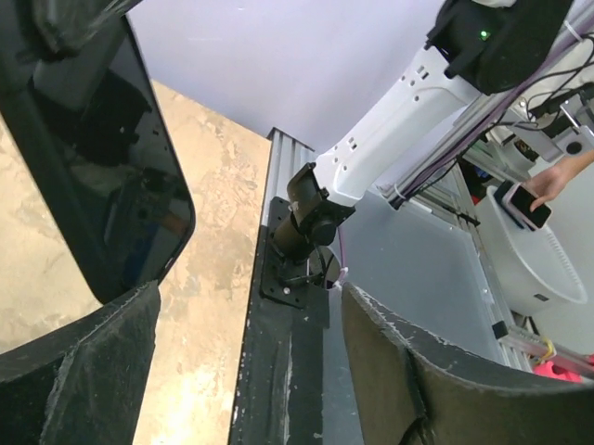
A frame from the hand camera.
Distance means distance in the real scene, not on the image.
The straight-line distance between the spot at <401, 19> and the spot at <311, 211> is 37.8 cm.
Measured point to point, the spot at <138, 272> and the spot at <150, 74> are 69.4 cm apart.
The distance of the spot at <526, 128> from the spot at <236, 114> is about 56.0 cm.
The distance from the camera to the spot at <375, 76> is 72.6 cm.
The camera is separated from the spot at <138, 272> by 14.5 cm.
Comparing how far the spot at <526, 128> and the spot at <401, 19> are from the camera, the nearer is the spot at <401, 19>.
